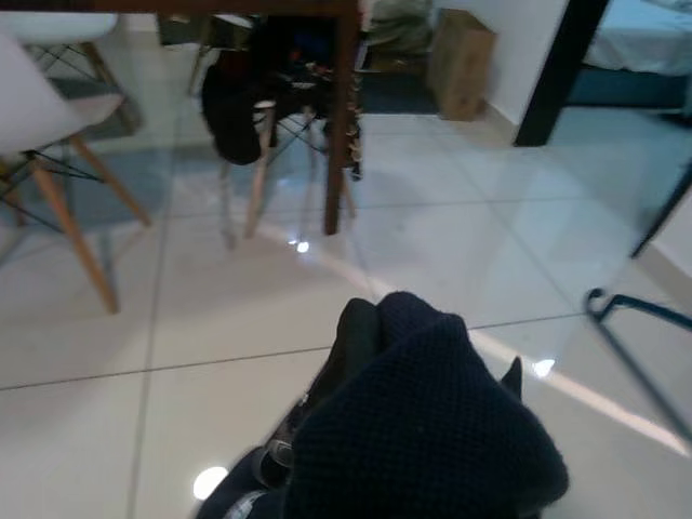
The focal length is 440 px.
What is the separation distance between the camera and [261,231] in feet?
4.188

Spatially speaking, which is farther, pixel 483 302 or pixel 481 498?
pixel 483 302

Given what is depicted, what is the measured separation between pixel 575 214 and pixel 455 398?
5.398 ft

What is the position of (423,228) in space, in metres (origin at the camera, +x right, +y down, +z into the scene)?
(0.224, -0.095, 1.373)

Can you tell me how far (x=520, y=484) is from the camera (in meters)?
0.073

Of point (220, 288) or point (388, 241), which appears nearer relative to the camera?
point (220, 288)

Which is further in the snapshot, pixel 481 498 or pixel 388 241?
pixel 388 241

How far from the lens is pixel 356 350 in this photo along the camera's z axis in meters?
0.097

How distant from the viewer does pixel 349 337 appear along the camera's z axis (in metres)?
0.103

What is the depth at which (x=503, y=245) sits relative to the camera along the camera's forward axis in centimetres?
135.1

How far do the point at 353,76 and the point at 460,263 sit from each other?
0.592 meters

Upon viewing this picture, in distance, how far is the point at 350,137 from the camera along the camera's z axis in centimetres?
113.2

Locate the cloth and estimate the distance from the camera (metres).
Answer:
[422,434], 0.072 metres

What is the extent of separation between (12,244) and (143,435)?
67.3 cm

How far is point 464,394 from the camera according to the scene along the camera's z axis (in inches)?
3.05

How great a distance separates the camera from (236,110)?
1.044m

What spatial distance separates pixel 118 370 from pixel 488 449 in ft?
3.289

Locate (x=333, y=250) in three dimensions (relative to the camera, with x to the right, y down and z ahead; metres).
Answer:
(-0.051, -0.025, 1.255)
